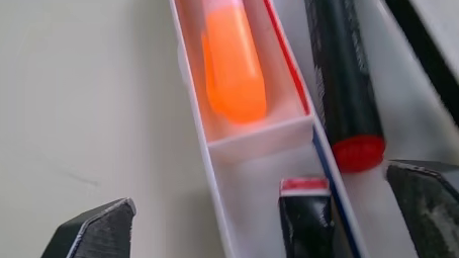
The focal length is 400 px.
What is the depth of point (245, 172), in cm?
13.9
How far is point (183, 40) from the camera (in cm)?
15.9
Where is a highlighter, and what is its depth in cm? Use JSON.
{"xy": [236, 92], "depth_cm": 13.1}
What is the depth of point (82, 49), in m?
0.17
